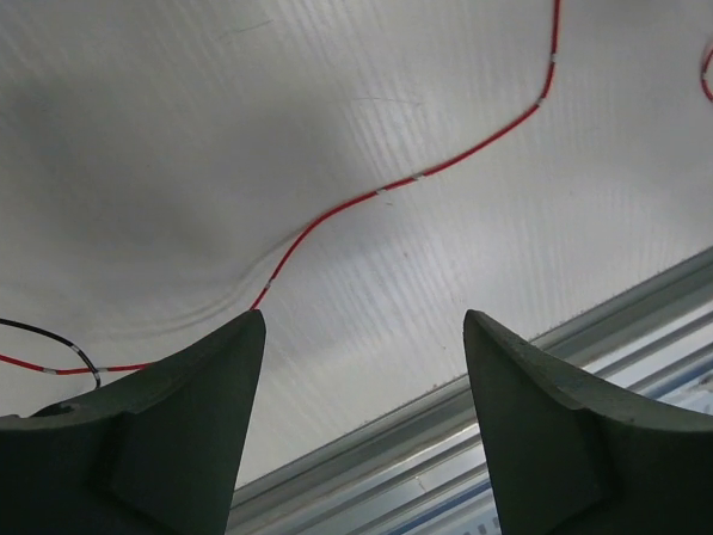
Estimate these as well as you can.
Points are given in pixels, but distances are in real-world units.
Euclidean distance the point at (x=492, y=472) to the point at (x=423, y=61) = 12 centimetres.
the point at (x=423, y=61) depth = 14 centimetres.
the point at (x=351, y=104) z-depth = 15 centimetres.
